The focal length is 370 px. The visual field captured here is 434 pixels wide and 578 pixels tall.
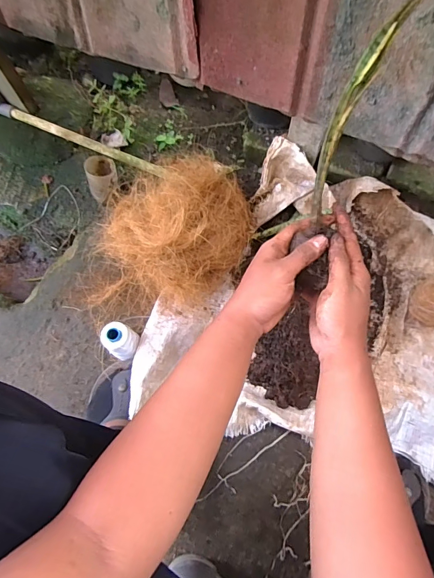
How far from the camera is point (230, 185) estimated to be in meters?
0.731

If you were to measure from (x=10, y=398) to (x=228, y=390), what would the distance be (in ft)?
0.669

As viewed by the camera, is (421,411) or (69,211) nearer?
(421,411)

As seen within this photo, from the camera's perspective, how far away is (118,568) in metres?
0.299

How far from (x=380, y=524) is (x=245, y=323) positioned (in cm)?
21.2

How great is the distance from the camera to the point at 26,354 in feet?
2.518

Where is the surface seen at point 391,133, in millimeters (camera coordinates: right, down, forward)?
(284, -253, 588)

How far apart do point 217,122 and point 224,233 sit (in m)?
0.404

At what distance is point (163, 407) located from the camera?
367 mm

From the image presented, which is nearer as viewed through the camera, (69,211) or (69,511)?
(69,511)

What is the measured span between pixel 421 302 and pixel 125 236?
571 mm

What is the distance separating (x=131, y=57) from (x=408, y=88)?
0.485 metres

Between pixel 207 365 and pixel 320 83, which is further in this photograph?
pixel 320 83

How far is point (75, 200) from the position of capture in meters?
0.868

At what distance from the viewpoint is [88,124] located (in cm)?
90.9

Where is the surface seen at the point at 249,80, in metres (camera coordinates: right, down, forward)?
(0.058, -0.361, 0.632)

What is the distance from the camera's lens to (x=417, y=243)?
80.0 centimetres

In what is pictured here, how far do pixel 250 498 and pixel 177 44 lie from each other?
796 millimetres

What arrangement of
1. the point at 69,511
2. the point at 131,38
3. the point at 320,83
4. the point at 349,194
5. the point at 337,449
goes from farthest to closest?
the point at 349,194 → the point at 131,38 → the point at 320,83 → the point at 337,449 → the point at 69,511

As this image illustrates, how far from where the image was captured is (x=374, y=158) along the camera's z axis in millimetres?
821

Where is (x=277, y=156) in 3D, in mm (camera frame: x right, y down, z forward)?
(132, -289, 797)

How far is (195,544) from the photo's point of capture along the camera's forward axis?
2.140 ft

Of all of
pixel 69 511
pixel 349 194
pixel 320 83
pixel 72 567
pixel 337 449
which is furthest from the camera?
pixel 349 194
